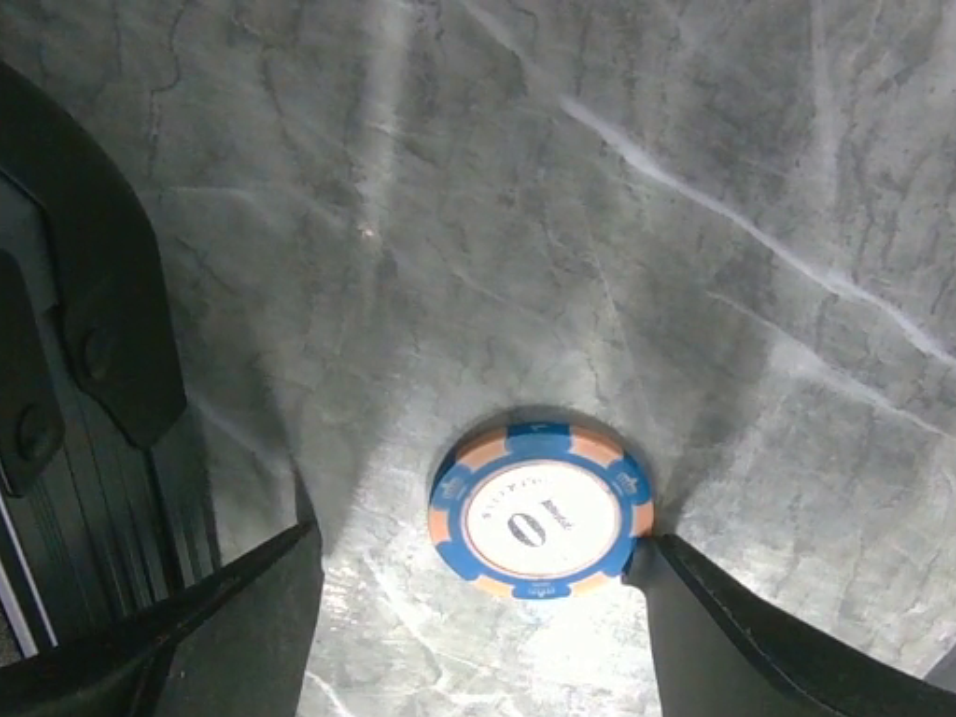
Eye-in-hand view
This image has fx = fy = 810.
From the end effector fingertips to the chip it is 0.7 in.
